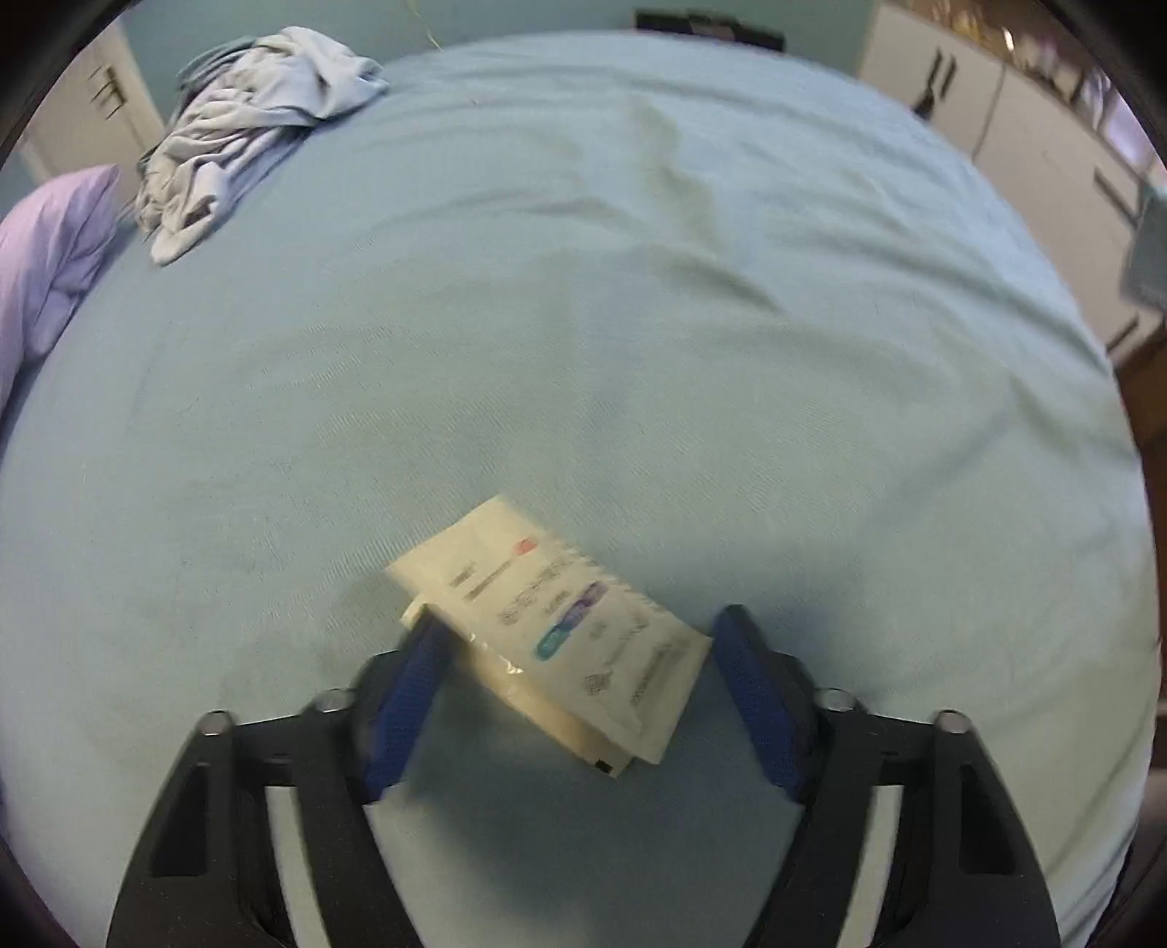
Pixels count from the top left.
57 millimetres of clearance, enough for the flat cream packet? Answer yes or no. yes
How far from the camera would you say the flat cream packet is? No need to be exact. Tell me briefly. About 109 millimetres from the camera.
